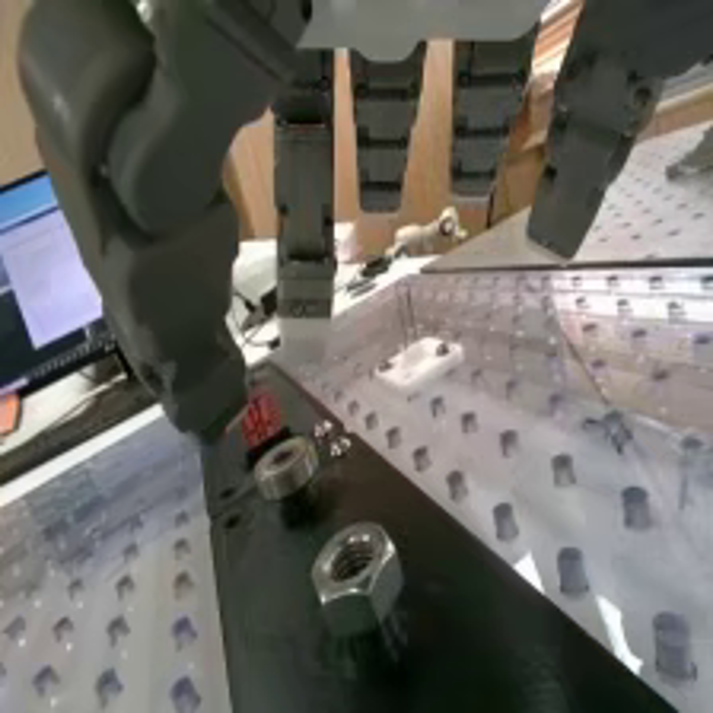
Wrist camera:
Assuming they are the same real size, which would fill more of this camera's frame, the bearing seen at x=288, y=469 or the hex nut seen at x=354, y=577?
The hex nut

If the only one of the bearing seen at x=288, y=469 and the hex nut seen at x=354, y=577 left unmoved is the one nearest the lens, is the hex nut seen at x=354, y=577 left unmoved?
Yes

